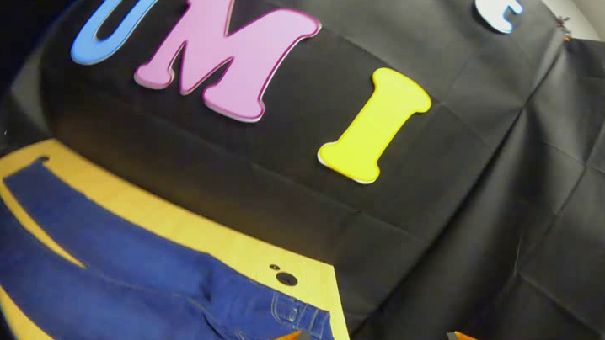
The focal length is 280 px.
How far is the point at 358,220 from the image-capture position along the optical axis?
65.1 cm

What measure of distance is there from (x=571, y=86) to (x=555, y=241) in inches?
23.12

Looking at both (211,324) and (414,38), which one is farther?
(414,38)

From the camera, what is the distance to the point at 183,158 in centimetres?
59.0

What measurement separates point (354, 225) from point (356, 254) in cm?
10.9

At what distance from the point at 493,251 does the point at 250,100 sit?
73.8cm

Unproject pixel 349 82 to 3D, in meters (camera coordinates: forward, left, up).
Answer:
(0.554, -0.089, 0.216)

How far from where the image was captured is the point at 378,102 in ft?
1.86

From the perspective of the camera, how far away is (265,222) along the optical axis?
65.1 cm

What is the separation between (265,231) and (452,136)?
0.55m

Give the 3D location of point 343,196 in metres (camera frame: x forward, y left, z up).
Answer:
(0.627, -0.096, -0.071)

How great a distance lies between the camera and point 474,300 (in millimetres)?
533

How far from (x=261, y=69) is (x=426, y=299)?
0.82 meters

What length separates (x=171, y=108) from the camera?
21.65 inches

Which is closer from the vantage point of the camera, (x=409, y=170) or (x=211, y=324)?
(x=211, y=324)

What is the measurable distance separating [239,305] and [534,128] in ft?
3.03

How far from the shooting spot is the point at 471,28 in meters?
0.53

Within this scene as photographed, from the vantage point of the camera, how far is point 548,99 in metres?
0.56

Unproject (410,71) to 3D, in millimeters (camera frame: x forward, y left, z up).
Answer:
(555, -229, 269)

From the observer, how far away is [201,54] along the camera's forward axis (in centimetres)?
51.3

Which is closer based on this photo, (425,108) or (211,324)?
(211,324)
